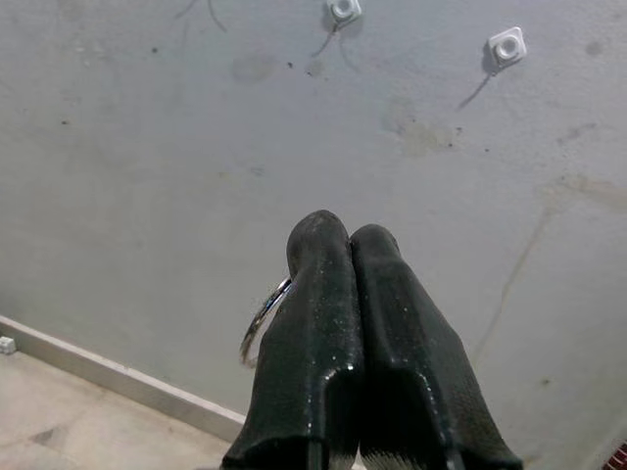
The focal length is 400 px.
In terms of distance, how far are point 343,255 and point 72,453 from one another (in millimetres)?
1065

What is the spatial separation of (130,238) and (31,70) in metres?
0.39

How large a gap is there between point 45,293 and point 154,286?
0.31m

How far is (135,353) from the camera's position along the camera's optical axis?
36.94 inches

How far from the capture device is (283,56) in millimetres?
633

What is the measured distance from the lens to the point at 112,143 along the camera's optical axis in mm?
800

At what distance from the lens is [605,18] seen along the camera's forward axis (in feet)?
1.73

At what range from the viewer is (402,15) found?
1.895 feet

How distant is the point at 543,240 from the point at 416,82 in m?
0.32

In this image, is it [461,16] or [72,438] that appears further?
[72,438]

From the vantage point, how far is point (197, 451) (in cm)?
93.6

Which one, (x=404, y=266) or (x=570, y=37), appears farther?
(x=570, y=37)

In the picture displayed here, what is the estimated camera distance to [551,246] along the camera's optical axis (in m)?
0.64

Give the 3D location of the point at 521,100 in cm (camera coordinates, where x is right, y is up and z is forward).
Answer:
(30.2, 19.2, 57.5)

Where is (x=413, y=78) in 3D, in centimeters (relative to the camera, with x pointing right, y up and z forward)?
(15.2, 23.2, 60.0)

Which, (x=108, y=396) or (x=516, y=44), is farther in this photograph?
(x=108, y=396)

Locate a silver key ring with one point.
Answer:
(262, 321)

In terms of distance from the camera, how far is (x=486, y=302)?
69.5 centimetres
